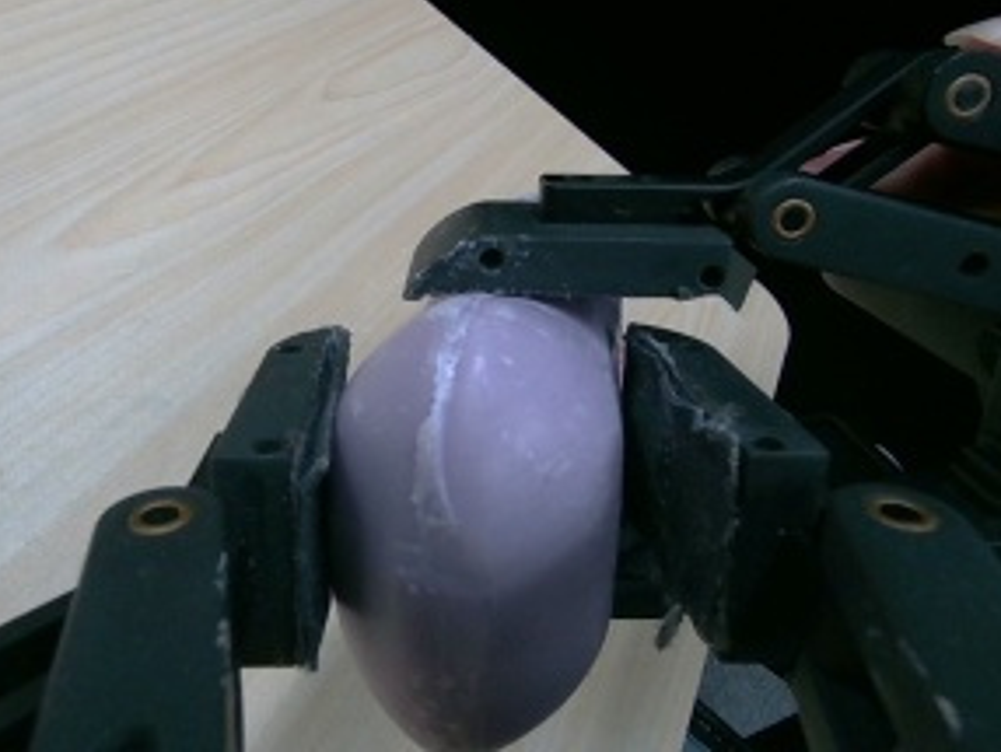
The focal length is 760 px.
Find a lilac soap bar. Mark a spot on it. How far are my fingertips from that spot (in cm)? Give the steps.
Where the fingertips would meet: pixel (492, 383), depth ~ 11.4 cm
Lilac soap bar: pixel (474, 480), depth ~ 7.2 cm
Forward = object depth - fingertip depth = 7.2 - 11.4 = -4.2 cm
Right of the fingertips ~ -0.5 cm
Down from the fingertips ~ 0.7 cm
Total distance = sqrt(forward**2 + right**2 + down**2) = sqrt((-4.2)**2 + (-0.5)**2 + 0.7**2) = 4.3 cm
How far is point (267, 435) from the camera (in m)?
0.07
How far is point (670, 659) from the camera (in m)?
0.27
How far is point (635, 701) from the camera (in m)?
0.25
